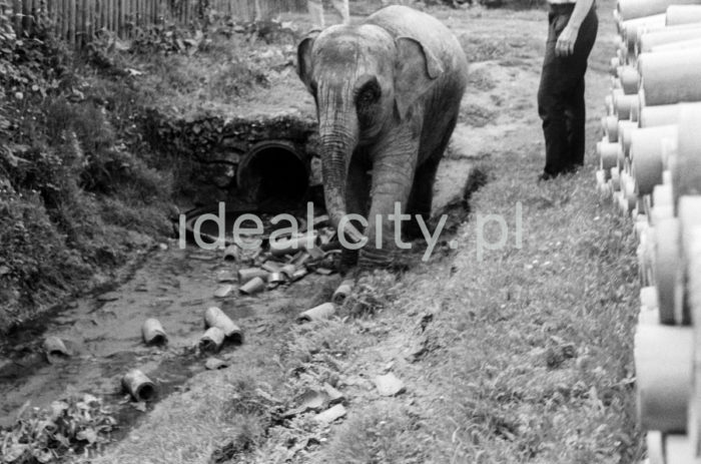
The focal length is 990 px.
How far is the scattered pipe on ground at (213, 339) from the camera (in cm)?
818.0
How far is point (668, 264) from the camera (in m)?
2.588
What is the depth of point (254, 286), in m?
9.648
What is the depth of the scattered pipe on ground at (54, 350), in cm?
808.6
